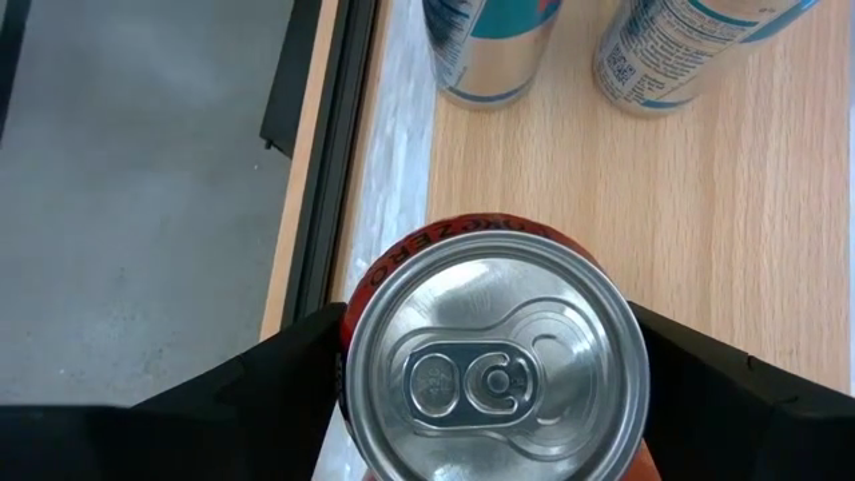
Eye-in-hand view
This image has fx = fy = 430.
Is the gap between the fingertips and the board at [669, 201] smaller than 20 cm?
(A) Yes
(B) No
A
